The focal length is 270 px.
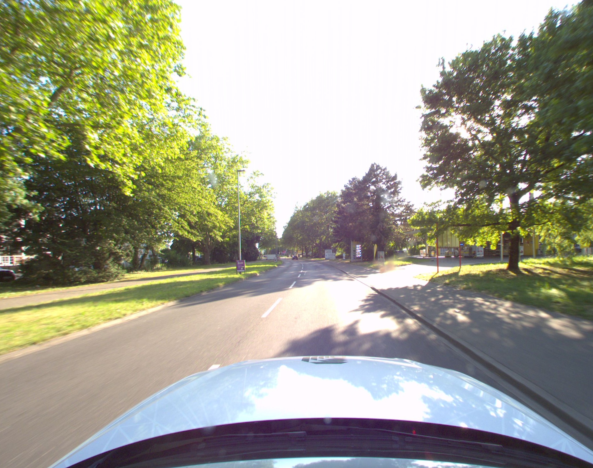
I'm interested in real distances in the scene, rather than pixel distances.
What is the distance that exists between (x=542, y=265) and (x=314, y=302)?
60.3 ft

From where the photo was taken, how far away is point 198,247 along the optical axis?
44728 mm

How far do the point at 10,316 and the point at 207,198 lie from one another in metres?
25.4

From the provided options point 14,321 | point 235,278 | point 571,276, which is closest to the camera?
point 14,321

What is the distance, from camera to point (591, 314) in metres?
4.89

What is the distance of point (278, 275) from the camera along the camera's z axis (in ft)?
69.1

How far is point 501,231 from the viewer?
15966mm

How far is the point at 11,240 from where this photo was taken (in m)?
18.3

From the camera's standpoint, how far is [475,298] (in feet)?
25.0

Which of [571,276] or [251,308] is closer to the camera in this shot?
[251,308]

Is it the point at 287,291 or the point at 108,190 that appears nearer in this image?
the point at 287,291

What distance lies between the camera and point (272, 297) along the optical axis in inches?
393

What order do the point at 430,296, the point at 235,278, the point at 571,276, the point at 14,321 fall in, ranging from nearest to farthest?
the point at 14,321 < the point at 430,296 < the point at 571,276 < the point at 235,278

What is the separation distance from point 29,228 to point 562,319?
27305mm

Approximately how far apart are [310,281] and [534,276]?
34.3ft

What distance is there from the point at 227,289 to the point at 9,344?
28.0ft

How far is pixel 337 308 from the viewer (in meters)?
7.36

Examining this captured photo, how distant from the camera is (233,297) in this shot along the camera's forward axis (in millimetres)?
10532

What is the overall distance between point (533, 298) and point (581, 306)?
1.18 m

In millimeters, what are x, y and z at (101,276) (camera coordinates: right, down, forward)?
(-13095, 2925, 19672)

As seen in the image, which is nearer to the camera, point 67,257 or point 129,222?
point 67,257

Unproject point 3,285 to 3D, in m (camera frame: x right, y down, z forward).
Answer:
(-17.30, 3.13, 17.76)

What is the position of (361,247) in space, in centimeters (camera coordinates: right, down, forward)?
(1071, 228, 4338)
